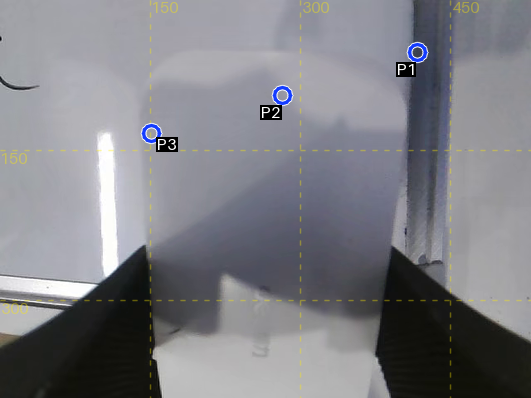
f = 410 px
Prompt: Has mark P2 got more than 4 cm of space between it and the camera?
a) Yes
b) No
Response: a

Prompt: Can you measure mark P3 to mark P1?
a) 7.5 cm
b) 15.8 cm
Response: b

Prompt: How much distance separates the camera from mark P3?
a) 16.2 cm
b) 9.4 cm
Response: b

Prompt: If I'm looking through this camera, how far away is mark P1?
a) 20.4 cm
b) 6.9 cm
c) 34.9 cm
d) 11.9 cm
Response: a

